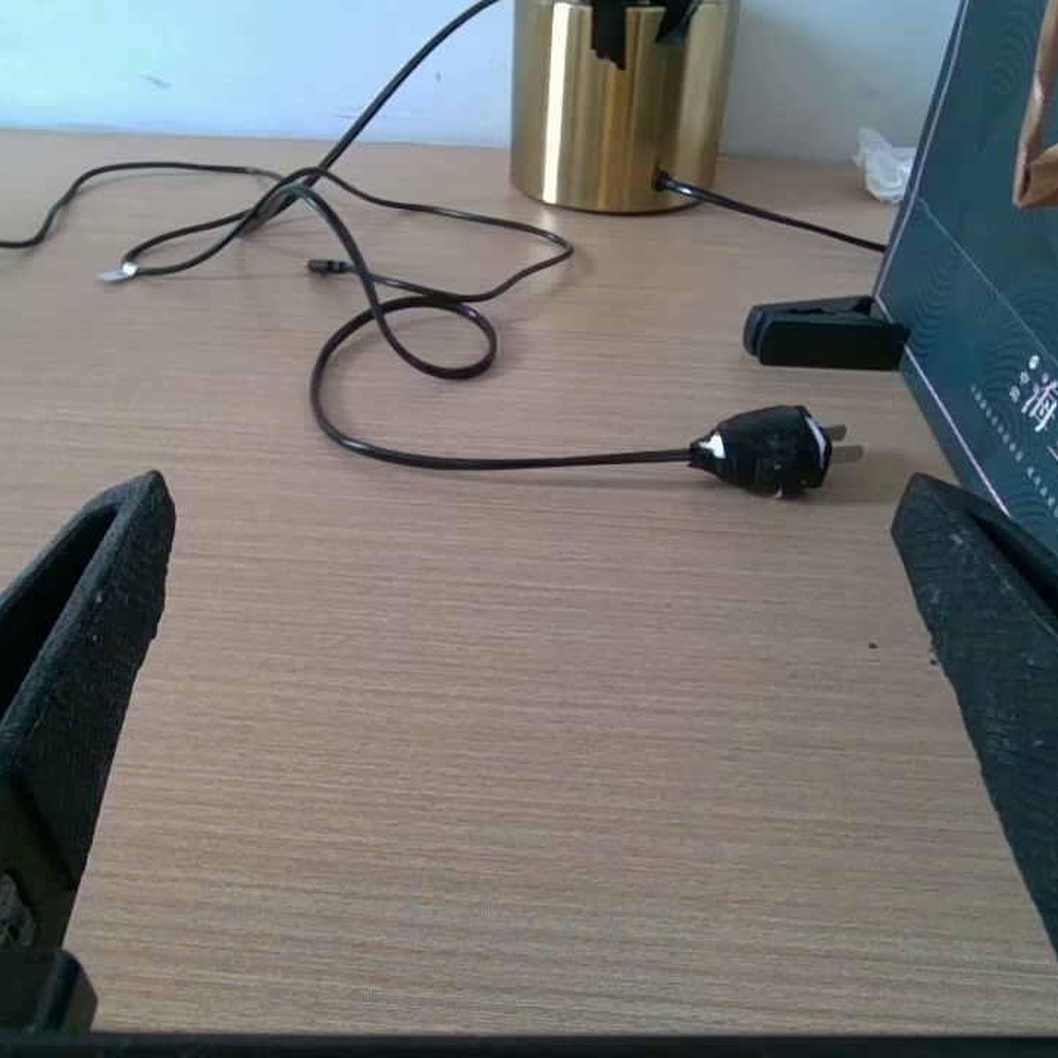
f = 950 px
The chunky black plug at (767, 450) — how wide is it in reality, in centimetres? About 2.8 cm
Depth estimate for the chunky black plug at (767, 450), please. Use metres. About 0.298 m
